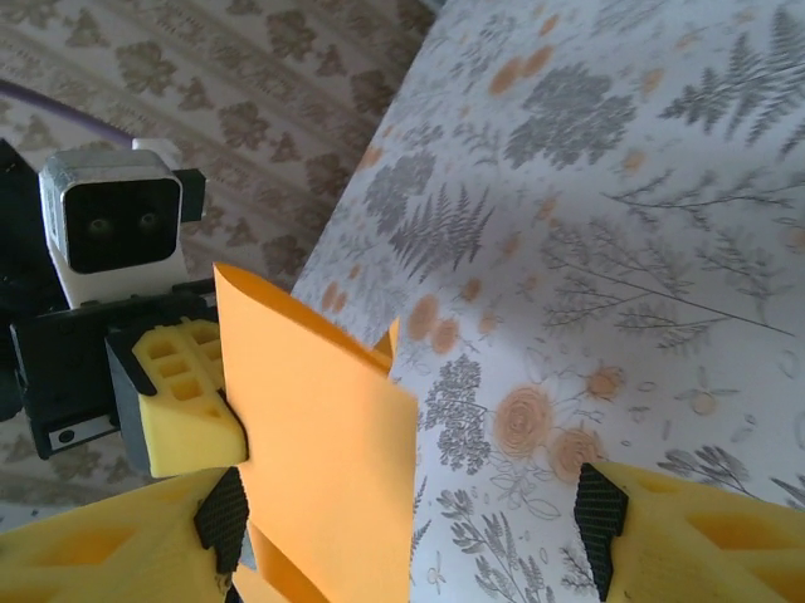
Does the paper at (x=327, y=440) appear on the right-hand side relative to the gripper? no
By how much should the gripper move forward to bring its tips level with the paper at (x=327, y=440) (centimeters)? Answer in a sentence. In the pointing direction, the distance still to close between the jaws and the paper at (x=327, y=440) is 3.3 centimeters.
